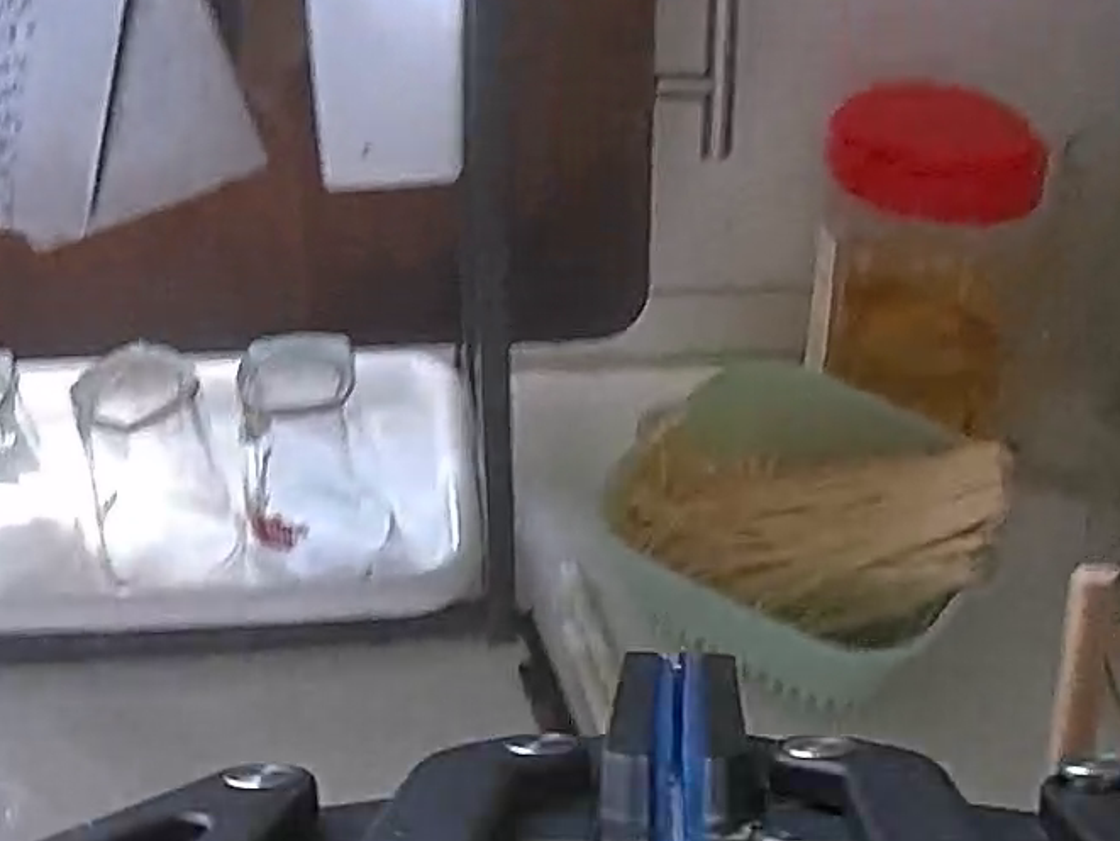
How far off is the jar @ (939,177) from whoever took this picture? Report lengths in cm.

about 50.1 cm

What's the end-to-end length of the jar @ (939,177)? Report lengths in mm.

about 140 mm

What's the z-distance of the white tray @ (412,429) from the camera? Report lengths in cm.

about 57.8 cm

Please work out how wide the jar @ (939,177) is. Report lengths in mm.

about 85 mm

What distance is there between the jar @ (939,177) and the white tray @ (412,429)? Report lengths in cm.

about 26.1 cm

